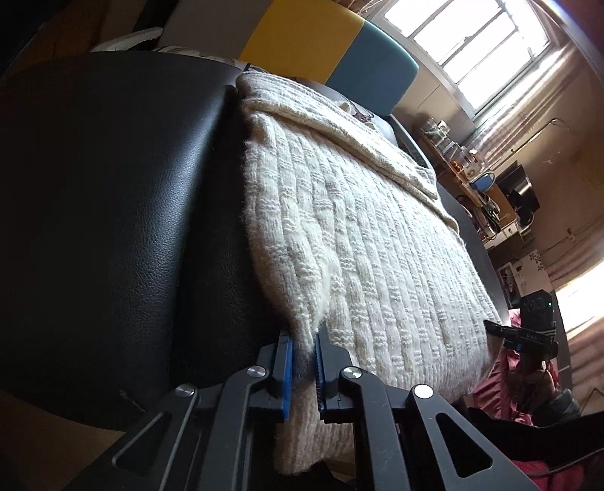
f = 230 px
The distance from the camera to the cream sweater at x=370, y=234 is 202 millimetres.
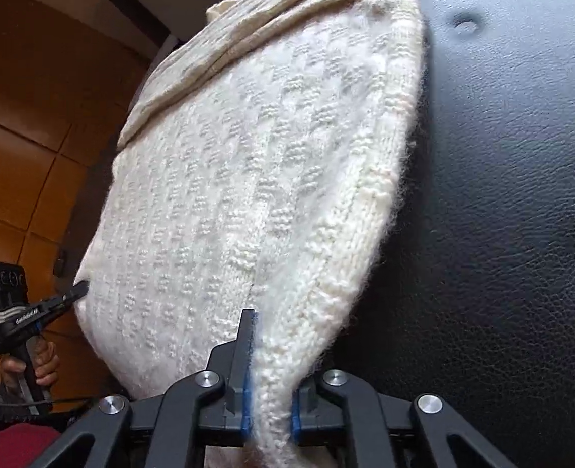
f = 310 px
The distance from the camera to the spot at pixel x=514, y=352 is 71 millimetres.
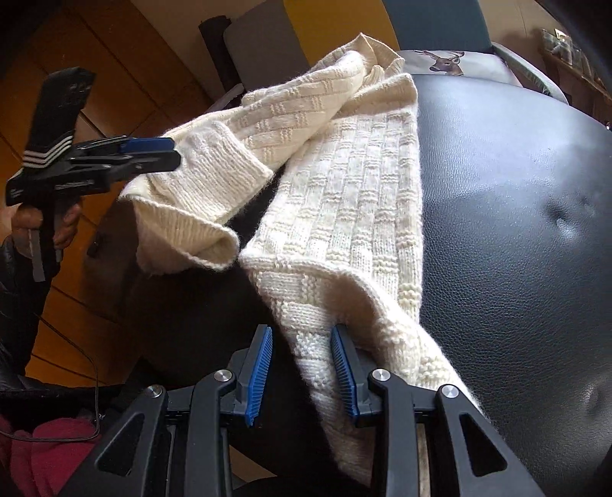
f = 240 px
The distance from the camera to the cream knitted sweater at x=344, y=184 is 176 millimetres.
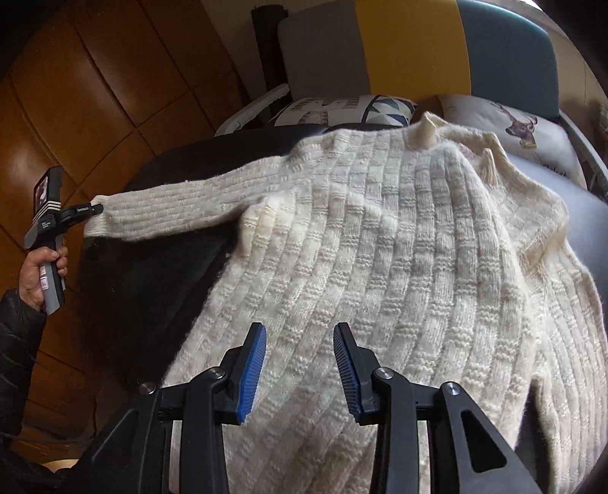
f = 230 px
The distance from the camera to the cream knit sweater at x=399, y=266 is 169 millimetres.
